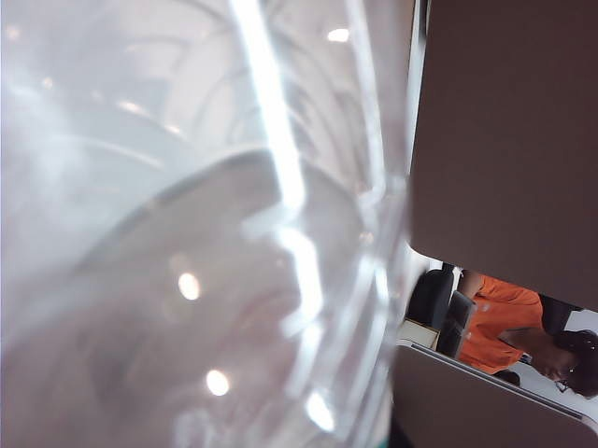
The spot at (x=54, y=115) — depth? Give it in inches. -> 7.3 inches
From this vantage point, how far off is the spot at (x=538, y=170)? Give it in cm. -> 44.7 centimetres
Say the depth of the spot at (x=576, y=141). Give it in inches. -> 16.3 inches
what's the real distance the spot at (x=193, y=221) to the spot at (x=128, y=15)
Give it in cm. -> 11.8 centimetres
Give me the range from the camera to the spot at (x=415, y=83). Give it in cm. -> 50.8 centimetres
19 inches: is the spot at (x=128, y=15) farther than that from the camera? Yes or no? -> no
